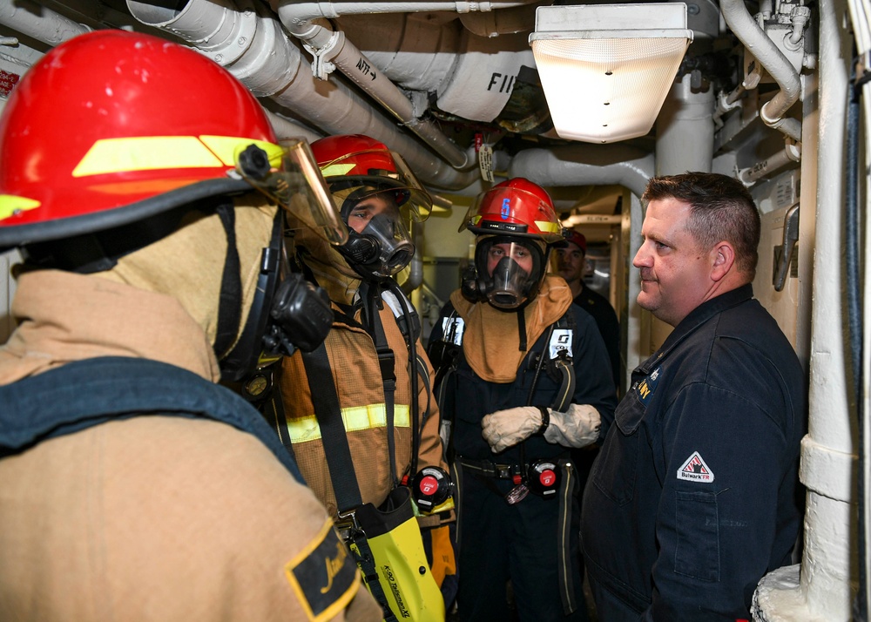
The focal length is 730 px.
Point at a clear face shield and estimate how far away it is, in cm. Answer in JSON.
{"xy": [509, 270], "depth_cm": 213.1}
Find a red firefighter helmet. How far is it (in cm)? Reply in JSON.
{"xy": [370, 172], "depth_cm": 163.9}
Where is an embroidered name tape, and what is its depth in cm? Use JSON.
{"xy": [323, 575], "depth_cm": 85.1}
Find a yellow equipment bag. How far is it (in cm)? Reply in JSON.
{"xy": [394, 559], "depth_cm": 144.7}
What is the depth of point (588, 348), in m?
2.14
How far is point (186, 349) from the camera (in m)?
0.88
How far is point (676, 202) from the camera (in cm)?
153.3
